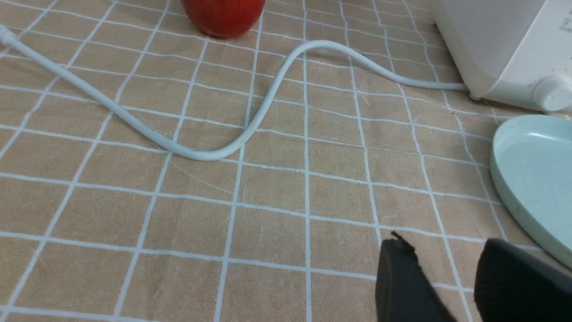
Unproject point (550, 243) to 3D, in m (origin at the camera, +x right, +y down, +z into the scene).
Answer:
(0.184, 0.055, 0.286)

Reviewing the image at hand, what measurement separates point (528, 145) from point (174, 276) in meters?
0.325

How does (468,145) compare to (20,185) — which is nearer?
(20,185)

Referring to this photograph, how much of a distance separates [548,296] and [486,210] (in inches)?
9.87

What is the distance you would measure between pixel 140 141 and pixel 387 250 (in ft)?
0.691

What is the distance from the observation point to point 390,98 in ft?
1.288

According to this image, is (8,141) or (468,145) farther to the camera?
(468,145)

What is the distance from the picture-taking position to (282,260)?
0.789ft

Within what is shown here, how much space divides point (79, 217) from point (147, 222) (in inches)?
1.40

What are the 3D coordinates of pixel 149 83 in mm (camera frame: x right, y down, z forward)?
(-107, -64, 313)

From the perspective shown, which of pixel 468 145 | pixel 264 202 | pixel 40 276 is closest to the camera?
pixel 40 276

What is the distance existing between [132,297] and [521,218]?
0.879 ft

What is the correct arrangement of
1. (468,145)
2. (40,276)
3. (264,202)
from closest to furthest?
1. (40,276)
2. (264,202)
3. (468,145)

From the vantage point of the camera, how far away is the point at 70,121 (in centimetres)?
26.9

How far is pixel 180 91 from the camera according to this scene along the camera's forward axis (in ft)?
1.041

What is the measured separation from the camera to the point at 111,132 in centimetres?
27.2

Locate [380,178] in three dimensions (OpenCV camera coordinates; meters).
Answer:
(0.070, 0.010, 0.311)

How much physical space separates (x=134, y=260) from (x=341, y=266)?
0.120 m

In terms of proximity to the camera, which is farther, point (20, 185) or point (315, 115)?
point (315, 115)

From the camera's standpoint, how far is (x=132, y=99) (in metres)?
0.298

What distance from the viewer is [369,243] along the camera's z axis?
0.877 feet

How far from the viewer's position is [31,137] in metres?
0.244

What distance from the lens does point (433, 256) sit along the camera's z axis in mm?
273
